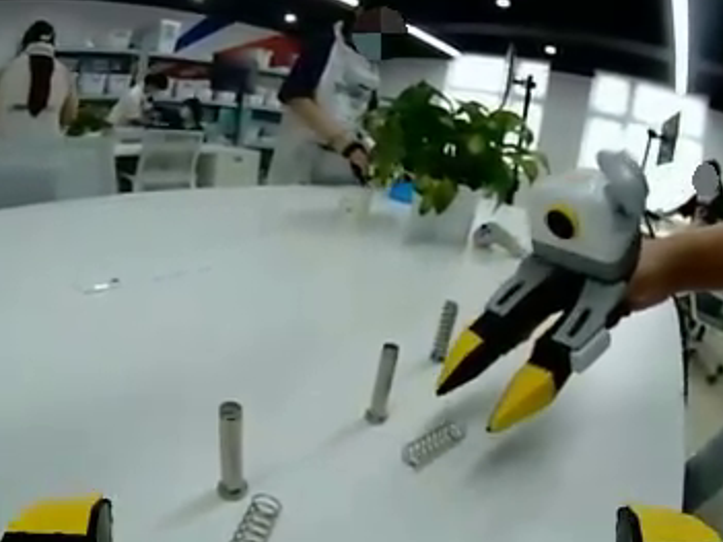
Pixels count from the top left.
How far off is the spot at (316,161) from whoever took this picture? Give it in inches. 59 in
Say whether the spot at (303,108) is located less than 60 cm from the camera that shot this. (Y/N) N
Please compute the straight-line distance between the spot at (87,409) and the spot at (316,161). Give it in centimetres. 134 cm
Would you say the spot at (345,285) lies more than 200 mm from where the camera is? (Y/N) Y
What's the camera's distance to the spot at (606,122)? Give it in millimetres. 4320 mm
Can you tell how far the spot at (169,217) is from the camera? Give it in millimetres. 793 mm
